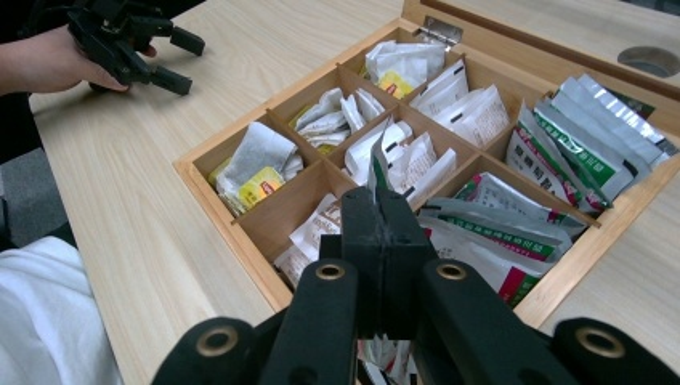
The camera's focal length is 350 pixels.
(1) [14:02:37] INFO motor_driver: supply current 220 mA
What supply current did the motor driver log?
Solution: 220 mA
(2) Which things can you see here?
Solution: There is a wooden box, many small packets, a table, black gripper parts, a person's hand and some white fabric.
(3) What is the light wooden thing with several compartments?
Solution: A divided storage box
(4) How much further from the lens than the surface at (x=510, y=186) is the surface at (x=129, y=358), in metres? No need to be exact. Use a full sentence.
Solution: The range offset of the surface at (x=129, y=358) beyond the surface at (x=510, y=186) is 0.06 m.
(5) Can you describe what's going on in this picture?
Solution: A black gripper reaches over an open wooden box divided into compartments full of small packets. The box sits on a light wood-grain table. At the upper left, a person's hand is next to another black gripper-like device.
